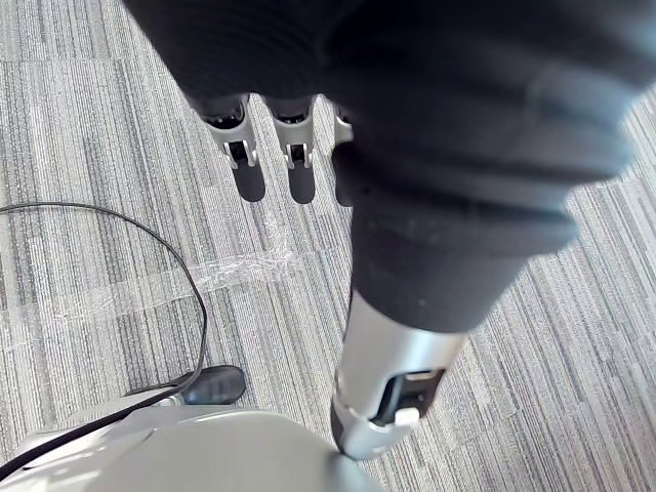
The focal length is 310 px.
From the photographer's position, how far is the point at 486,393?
0.71 metres

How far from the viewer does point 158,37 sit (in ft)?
0.17

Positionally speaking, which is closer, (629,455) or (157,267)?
(157,267)

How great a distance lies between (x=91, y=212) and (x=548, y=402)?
3.476 ft

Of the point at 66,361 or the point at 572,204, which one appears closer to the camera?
the point at 66,361

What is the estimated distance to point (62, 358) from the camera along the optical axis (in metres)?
0.47

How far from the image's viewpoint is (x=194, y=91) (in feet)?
0.24

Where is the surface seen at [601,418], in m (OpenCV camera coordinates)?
(0.696, 0.432, 0.819)

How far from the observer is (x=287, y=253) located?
62.0cm

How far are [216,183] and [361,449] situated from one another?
606 millimetres

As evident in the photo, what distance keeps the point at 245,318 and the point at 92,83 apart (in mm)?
513

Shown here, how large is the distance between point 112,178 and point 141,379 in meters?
0.34

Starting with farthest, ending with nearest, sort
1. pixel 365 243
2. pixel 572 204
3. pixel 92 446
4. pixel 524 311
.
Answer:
pixel 572 204 > pixel 524 311 > pixel 92 446 > pixel 365 243

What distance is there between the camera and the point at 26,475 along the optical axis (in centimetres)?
15.7

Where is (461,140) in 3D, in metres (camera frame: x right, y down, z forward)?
(0.017, -0.015, 0.042)

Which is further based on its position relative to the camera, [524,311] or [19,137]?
[524,311]

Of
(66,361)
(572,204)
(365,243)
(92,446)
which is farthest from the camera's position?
(572,204)

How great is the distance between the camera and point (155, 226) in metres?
0.55

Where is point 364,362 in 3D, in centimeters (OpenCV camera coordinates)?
(0.6, 2.3, 6.6)

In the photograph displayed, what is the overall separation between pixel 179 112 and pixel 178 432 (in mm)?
633

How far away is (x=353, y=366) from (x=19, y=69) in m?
0.81

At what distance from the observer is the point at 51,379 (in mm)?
457

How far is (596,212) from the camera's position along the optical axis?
1.04 metres
